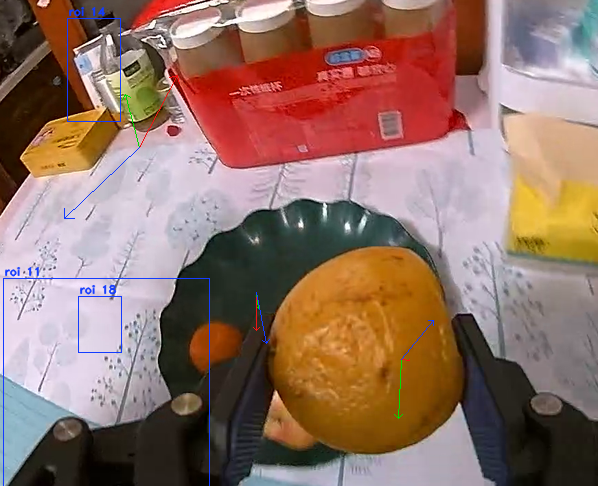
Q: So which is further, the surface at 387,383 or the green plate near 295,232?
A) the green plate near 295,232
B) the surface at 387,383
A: A
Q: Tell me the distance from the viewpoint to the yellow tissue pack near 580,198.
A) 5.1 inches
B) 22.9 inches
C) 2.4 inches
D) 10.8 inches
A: D
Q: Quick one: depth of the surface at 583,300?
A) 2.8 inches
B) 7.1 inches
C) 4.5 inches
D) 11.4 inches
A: D
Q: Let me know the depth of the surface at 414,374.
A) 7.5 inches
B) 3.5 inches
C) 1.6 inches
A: B
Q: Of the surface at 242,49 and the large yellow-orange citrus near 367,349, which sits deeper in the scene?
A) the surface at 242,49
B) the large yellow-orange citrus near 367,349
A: A
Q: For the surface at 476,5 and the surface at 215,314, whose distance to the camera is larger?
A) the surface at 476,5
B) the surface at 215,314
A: A
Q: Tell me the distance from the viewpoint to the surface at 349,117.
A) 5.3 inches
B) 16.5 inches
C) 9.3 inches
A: B
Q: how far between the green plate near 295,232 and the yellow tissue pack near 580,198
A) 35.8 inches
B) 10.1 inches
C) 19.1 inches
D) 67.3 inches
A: B
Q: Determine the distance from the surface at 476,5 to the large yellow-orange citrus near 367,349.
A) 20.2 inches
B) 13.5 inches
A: A
